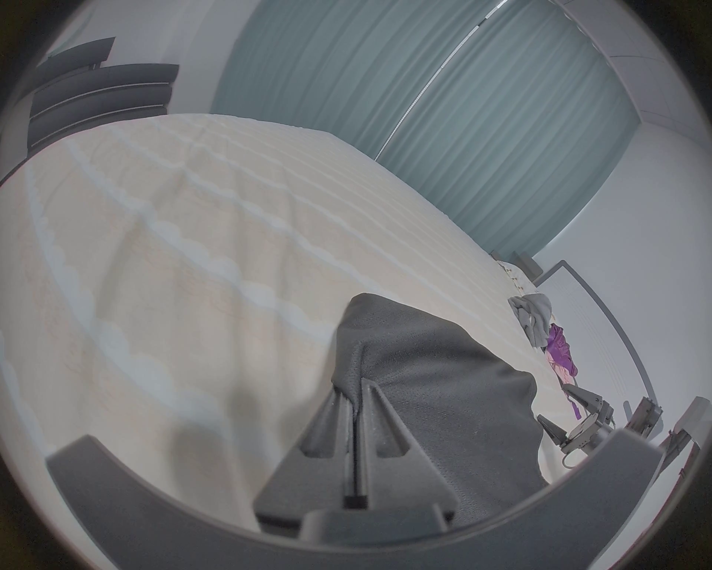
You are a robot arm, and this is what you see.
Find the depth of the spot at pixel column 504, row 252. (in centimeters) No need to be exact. The depth is 147 centimeters.
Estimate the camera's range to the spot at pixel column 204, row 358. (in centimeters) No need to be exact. Depth: 8 centimeters.
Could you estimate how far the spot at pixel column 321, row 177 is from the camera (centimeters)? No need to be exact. The spot at pixel column 321, row 177 sits about 32 centimeters away.
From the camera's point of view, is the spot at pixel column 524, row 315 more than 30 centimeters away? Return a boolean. true
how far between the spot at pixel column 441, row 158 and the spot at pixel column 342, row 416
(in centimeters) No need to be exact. 160 centimeters or so.
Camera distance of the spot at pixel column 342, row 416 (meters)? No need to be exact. It's about 0.06 meters away.
